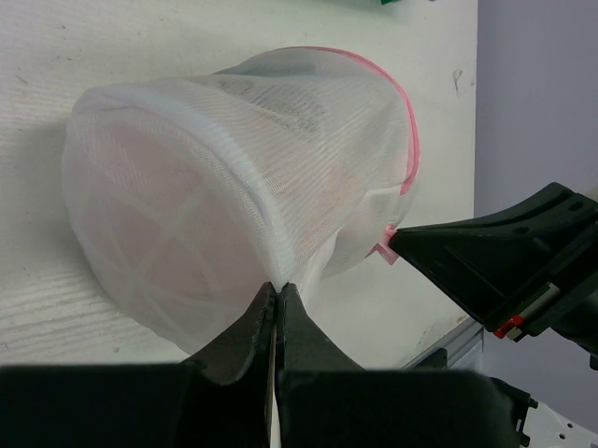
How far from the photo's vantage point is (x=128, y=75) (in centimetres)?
23.9

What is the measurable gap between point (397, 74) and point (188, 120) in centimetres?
40.8

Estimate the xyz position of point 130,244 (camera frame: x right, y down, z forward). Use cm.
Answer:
(-9.2, 0.9, 19.1)

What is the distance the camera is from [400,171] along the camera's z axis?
0.707 feet

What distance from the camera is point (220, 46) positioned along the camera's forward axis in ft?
0.942

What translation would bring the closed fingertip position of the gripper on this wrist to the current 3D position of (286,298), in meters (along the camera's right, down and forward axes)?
(0.002, 0.000, -0.026)

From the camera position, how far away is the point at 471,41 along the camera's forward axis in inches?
25.57

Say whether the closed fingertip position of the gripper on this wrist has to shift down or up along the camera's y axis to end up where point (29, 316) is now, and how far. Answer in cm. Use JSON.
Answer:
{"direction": "down", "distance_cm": 2.8}

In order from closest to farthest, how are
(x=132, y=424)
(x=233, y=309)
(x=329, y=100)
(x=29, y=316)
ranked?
(x=132, y=424) < (x=233, y=309) < (x=329, y=100) < (x=29, y=316)

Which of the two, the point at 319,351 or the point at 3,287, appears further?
the point at 3,287

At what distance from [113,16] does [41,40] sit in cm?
4.7

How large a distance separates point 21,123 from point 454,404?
25.1cm

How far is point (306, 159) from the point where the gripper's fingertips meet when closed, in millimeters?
55

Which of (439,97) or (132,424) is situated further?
(439,97)

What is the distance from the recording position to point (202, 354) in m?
0.079

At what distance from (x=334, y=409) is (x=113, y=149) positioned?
175mm

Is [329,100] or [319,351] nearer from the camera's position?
[319,351]

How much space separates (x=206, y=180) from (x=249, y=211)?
2.3 cm

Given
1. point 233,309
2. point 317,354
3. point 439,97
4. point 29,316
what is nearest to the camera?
point 317,354

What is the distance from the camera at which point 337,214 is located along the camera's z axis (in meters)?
0.171

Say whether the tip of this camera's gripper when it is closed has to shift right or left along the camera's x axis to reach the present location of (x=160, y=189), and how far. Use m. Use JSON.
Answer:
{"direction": "left", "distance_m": 0.057}

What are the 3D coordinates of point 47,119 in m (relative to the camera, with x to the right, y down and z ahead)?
(-0.149, -0.063, 0.209)

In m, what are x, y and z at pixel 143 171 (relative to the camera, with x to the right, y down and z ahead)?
(-0.074, -0.025, 0.165)

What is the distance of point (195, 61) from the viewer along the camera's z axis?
0.273 metres

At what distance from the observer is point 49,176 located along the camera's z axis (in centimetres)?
21.1

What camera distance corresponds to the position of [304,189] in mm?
155

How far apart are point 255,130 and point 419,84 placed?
44.7cm
